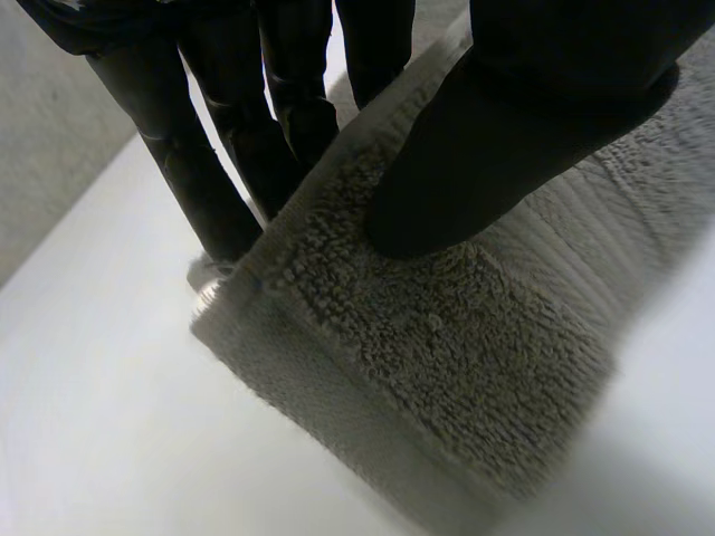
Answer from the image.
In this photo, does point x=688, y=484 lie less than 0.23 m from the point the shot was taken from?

Yes.

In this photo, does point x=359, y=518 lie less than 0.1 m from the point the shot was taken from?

No.

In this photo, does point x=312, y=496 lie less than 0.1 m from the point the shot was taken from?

No.

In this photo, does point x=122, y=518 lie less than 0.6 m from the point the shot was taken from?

Yes.

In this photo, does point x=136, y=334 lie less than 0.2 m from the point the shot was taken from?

No.

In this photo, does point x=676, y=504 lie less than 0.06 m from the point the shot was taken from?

No.

